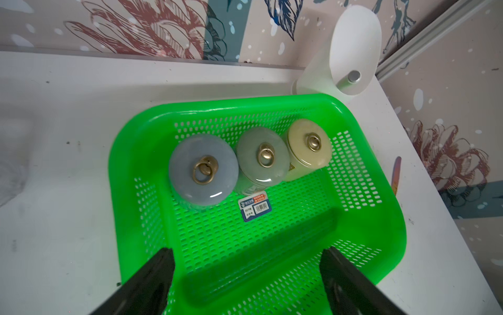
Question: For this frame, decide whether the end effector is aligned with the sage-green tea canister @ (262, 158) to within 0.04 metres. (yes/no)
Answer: Yes.

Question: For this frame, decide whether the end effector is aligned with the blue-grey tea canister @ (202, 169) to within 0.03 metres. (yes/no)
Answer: No.

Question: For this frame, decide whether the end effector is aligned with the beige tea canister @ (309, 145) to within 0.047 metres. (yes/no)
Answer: No.

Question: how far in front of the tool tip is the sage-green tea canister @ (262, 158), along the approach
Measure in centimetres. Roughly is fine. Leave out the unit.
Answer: 14

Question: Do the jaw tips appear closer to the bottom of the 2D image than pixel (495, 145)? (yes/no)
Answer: Yes.

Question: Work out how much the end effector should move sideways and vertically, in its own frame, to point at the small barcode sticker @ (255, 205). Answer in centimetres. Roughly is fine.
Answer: right by 1, down by 12

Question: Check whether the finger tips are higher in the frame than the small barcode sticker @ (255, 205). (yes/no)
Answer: No.

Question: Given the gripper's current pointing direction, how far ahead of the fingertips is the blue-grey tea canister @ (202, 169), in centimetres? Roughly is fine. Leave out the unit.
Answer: 10

